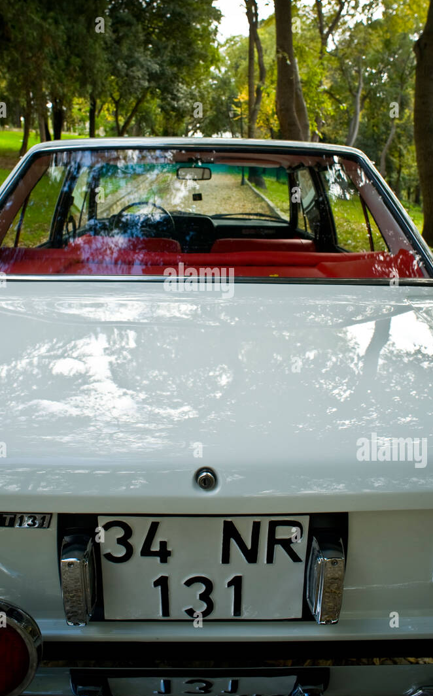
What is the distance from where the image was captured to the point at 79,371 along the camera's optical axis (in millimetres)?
1571

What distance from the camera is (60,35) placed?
16.3 metres

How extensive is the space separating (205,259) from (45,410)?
1.20m

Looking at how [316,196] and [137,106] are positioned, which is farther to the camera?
[137,106]

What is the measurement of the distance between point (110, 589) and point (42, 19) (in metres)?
18.2

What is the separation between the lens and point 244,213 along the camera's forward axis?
4.05m

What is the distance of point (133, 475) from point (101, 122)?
5540cm

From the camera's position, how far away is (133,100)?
109 feet

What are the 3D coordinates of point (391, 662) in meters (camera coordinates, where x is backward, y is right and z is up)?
(-1.40, 0.38, -0.68)

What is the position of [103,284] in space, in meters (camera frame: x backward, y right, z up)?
(-2.25, -0.42, 0.23)

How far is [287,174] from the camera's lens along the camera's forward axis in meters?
3.20

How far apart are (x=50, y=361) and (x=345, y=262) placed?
4.55 feet

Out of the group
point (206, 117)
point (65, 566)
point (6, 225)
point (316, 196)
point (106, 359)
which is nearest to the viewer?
point (65, 566)

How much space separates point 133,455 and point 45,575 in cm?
33

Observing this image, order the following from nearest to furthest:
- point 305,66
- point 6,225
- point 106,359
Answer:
point 106,359 < point 6,225 < point 305,66

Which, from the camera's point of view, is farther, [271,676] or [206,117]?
[206,117]

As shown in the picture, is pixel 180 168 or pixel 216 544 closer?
pixel 216 544

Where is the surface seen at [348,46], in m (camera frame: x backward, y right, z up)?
(-29.70, 6.48, 14.81)

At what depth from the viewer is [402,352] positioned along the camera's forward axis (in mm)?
1766

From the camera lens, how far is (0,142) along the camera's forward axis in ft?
148

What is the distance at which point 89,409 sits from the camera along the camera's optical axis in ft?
4.66

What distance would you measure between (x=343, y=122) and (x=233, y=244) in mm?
44326

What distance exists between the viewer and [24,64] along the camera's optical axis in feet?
51.3
